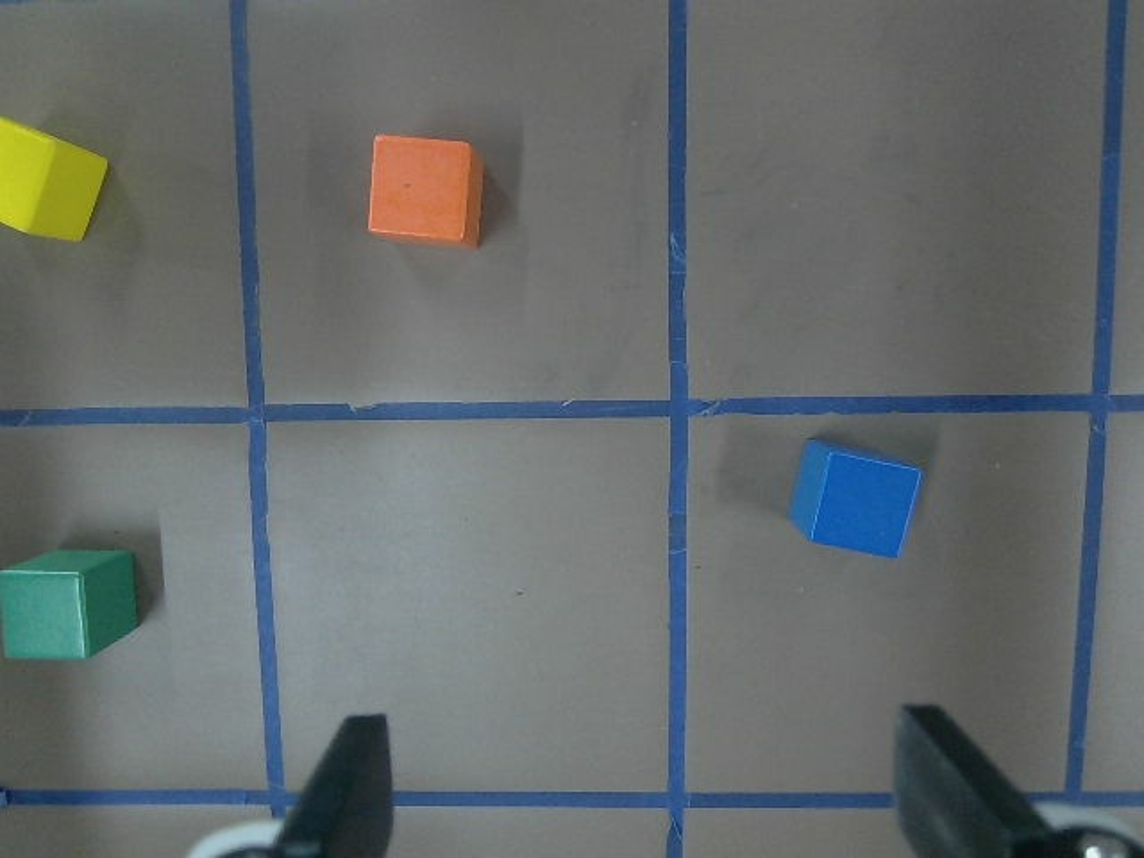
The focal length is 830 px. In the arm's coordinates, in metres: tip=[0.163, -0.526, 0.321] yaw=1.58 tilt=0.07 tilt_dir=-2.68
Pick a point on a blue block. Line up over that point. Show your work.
Blue block: pixel (855, 496)
Spot straight below the gripper: (615, 501)
Error right in the image ≈ 0.122 m
Error up in the image ≈ 0.008 m
Image right, in the arm's axes = (cos(yaw), sin(yaw)) = (cos(1.58), sin(1.58)) = (-0.009, 1.000)
Image up, in the arm's axes = (-sin(yaw), cos(yaw)) = (-1.000, -0.009)
Move = error right · image right + error up · image up = 0.122 · (-0.009, 1.000) + 0.008 · (-1.000, -0.009) = (-0.009, 0.122) m
New position = tip + move = (0.163, -0.526) + (-0.009, 0.122) = (0.154, -0.404) m
Distance to move = √((-0.009)² + 0.122²) = 0.122 m
Already lined up (within 0.02 m)? 0.122 ≥ 0.02, so no
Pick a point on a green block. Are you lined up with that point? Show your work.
Green block: pixel (65, 599)
Spot straight below the gripper: (615, 501)
Error right in the image ≈ -0.299 m
Error up in the image ≈ -0.041 m
Image right, in the arm's axes = (cos(yaw), sin(yaw)) = (cos(1.58), sin(1.58)) = (-0.009, 1.000)
Image up, in the arm's axes = (-sin(yaw), cos(yaw)) = (-1.000, -0.009)
Move = error right · image right + error up · image up = -0.299 · (-0.009, 1.000) + (-0.041) · (-1.000, -0.009) = (0.044, -0.299) m
New position = tip + move = (0.163, -0.526) + (0.044, -0.299) = (0.207, -0.825) m
Distance to move = √(0.044² + (-0.299)²) = 0.302 m
Lined up (within 0.02 m)? 0.302 ≥ 0.02, so no
